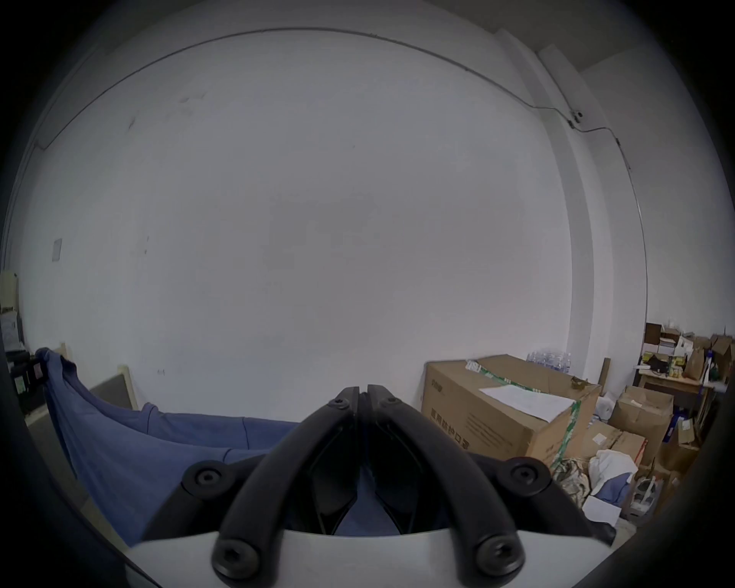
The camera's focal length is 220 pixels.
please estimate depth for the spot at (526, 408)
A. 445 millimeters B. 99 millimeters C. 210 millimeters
A.
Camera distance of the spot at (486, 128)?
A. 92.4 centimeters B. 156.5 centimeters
A.
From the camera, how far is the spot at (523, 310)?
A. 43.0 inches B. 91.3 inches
A.
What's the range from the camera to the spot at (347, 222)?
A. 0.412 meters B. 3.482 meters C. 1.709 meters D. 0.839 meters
D.
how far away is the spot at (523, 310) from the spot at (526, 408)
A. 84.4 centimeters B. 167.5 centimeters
A.
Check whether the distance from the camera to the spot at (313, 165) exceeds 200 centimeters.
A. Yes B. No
B.
